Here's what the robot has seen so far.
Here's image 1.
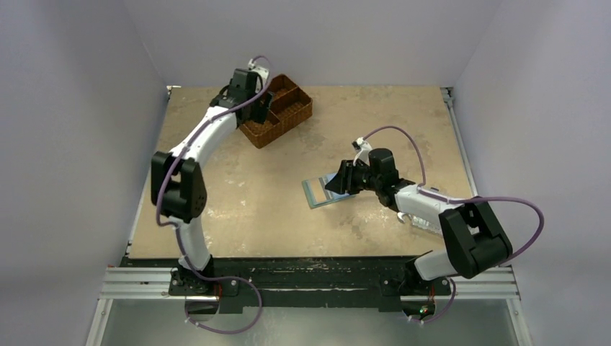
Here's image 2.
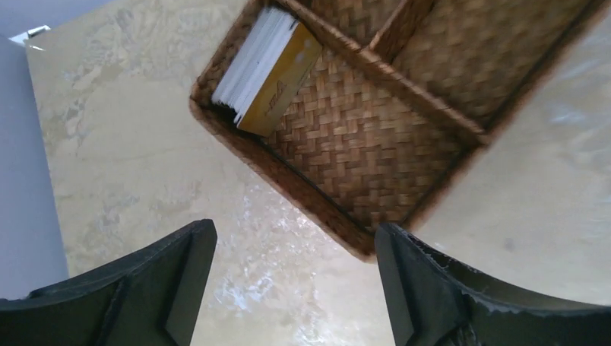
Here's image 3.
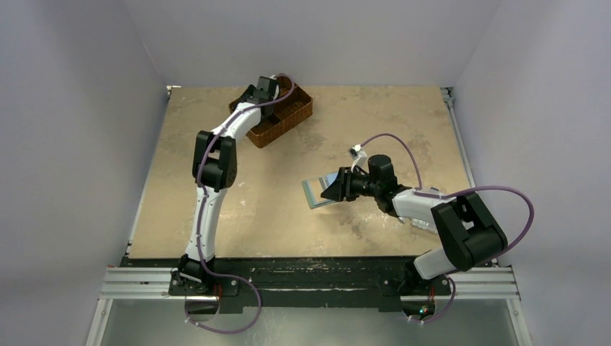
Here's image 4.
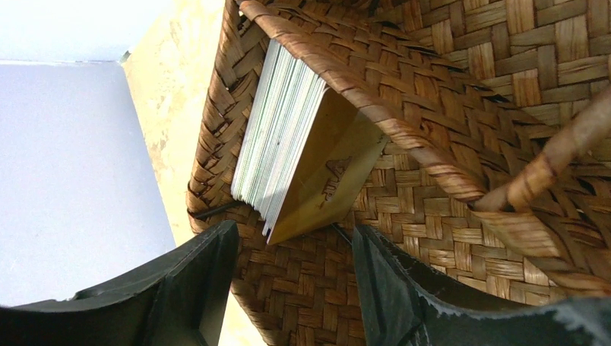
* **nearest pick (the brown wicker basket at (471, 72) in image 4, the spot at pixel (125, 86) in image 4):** brown wicker basket at (471, 72) in image 4
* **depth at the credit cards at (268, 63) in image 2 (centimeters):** 26
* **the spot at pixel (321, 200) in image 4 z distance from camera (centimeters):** 16
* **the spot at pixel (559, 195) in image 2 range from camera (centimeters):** 25
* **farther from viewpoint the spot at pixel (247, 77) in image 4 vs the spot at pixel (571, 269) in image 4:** spot at pixel (247, 77) in image 4
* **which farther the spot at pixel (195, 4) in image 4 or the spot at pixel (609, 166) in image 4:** spot at pixel (195, 4) in image 4
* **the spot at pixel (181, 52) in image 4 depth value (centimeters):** 28
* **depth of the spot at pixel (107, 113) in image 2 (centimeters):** 37
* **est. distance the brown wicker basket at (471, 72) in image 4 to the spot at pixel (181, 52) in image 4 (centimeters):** 24
